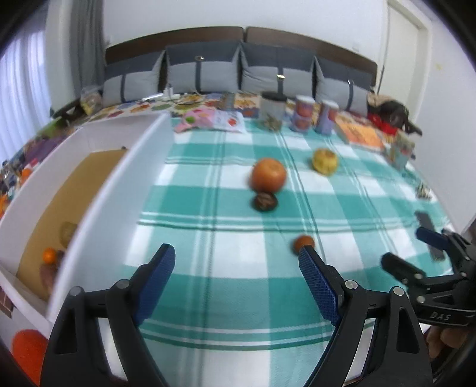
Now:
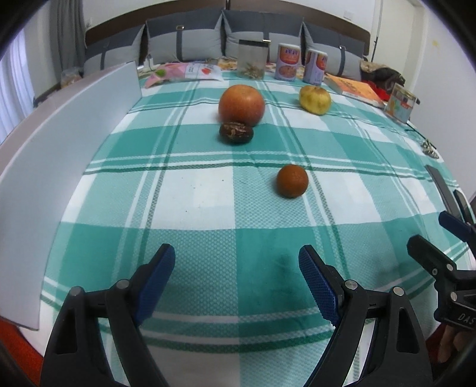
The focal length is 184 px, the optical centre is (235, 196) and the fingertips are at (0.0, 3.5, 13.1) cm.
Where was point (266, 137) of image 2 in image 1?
[286, 204]
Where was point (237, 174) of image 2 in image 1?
[267, 238]
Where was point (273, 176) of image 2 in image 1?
[291, 240]
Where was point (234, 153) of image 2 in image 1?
[264, 220]
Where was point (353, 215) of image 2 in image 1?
[343, 266]
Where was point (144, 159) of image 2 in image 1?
[194, 219]
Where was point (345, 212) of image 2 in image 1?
[338, 264]
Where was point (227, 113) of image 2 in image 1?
[259, 185]
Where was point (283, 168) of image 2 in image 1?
[298, 234]
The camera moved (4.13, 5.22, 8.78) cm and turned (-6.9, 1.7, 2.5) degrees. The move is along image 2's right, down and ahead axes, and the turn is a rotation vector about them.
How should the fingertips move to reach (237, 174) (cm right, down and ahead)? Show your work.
Same point in image 1: (267, 238)
Lens distortion: small
With the camera's turn undone = (267, 238) rotated by (6.9, -1.7, -2.5) degrees = (262, 214)
Shift in y = 214 - 174 = 40 px
Pixels from centre = 214 - 196 = 18 px
Depth = (focal length * move down - pixels from centre * move ahead) / shift = (184 * 5.22 - 18 * 8.78) / 40 = (960.48 - 158.04) / 40 = 802.44 / 40 = 20.1 cm
Right of the camera = (x - centre x) * depth / focal length = (237 - 235) * 20.1 / 184 = 0.2 cm
Down from the camera = (y - centre y) * depth / focal length = (174 - 196) * 20.1 / 184 = -2.4 cm
From the fingertips = (right, down, depth) - fingertips = (0.2, -2.4, 20.1) - (0.0, 3.5, 13.1) = (0.2, -5.9, 7.0) cm
Would closing now pinch that exact spot? no
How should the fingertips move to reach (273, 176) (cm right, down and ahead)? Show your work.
Same point in image 1: (291, 240)
Lens distortion: too large to triangulate
Depth by eye ~ 19.5 cm
Right of the camera ~ 4.2 cm
Down from the camera ~ -2.2 cm
From the fingertips = (right, down, depth) - fingertips = (4.2, -2.2, 19.5) - (0.0, 3.5, 13.1) = (4.2, -5.7, 6.4) cm
Would closing now pinch that exact spot? no
